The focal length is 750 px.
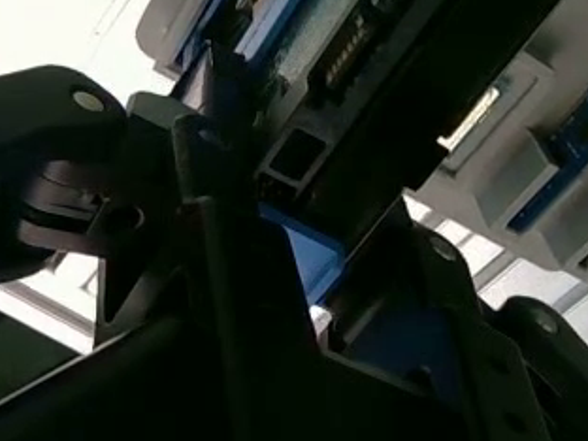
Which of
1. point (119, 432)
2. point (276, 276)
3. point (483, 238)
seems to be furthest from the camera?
point (483, 238)

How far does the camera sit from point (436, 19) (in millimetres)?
108

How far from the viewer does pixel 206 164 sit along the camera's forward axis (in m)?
0.111

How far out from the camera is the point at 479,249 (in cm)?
33.7

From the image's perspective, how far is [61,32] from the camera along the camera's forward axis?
10.75 inches

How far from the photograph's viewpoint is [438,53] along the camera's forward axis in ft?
0.362

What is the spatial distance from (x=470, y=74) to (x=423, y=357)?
0.137 ft

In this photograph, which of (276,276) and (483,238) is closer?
(276,276)

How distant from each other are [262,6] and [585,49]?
156mm

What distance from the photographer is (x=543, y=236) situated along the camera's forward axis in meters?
0.317

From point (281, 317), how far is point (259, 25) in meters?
0.086

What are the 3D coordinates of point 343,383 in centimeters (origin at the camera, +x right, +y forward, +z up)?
(0.6, 9.3, -2.0)

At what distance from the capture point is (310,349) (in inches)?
3.37

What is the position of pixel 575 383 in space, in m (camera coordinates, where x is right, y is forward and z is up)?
(0.042, 0.117, -0.024)

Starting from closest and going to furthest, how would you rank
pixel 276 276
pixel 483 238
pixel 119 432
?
1. pixel 119 432
2. pixel 276 276
3. pixel 483 238

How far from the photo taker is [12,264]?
10.6 cm

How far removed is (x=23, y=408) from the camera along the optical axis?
69 mm

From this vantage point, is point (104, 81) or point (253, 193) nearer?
point (253, 193)

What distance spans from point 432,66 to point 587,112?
19.1 centimetres

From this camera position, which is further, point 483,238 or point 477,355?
point 483,238

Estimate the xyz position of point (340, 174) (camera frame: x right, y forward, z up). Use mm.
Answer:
(7, 121, 8)

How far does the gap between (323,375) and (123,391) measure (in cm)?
2.2
